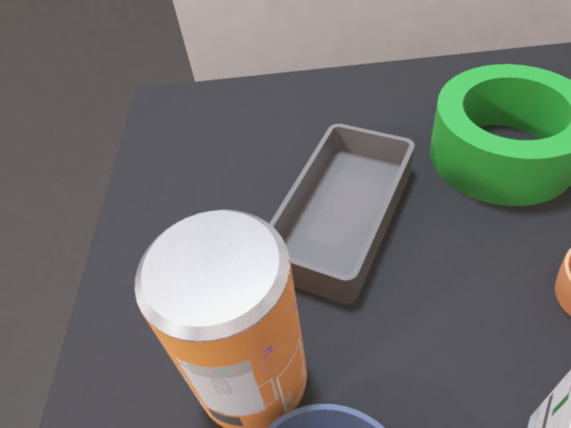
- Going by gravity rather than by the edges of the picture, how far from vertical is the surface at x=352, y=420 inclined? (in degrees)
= 4
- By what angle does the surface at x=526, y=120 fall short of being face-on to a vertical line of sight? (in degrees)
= 90
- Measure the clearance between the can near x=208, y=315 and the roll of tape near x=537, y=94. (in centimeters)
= 18
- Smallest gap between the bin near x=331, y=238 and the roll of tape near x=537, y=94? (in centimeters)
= 2
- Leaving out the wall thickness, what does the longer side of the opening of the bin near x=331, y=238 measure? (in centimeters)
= 13
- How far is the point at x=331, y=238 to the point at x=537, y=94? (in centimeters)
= 20
